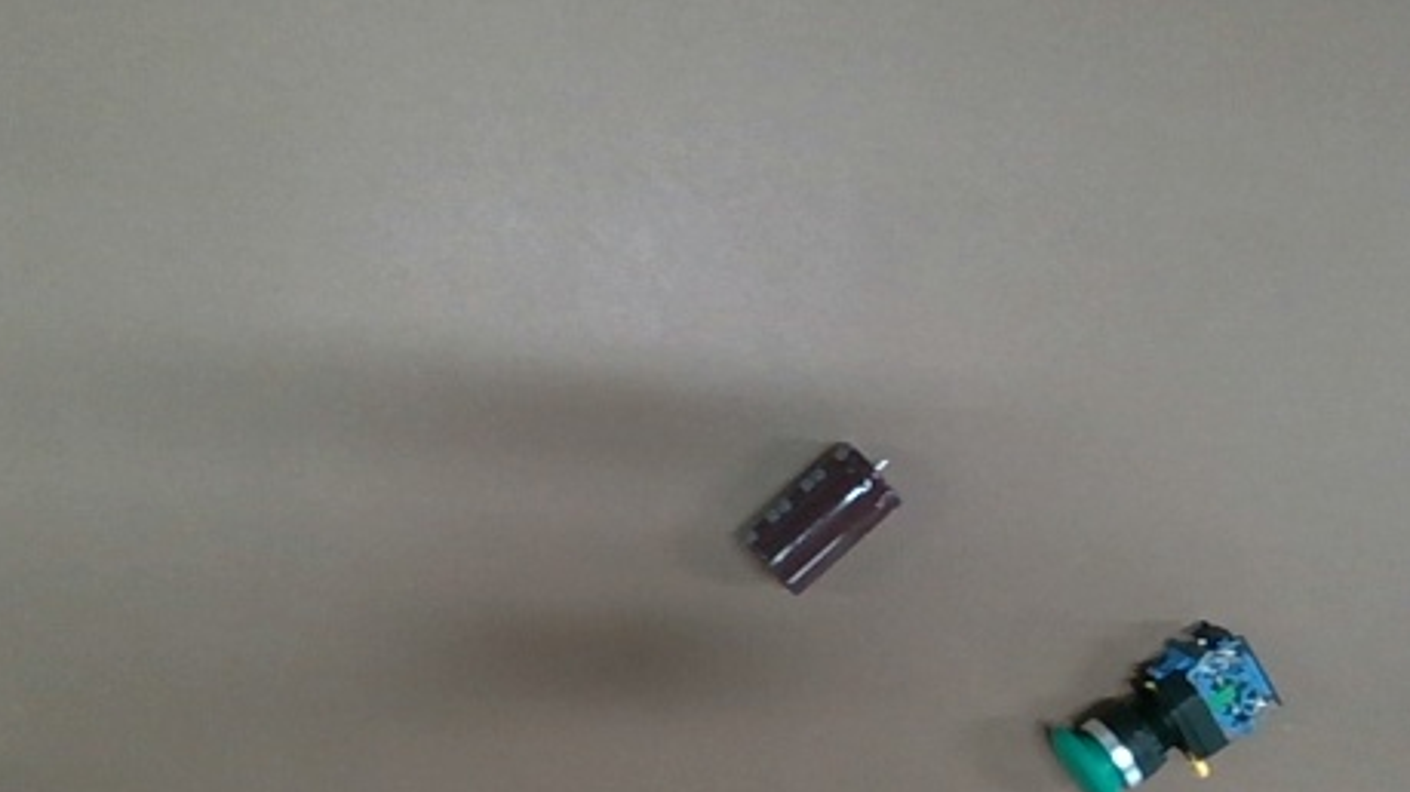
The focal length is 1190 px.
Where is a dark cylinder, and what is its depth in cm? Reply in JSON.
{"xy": [821, 517], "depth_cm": 41.9}
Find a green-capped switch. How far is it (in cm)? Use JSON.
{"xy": [1165, 722], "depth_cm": 44.4}
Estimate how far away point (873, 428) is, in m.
0.439
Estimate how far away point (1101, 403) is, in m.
0.443
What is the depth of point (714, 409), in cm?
43.3
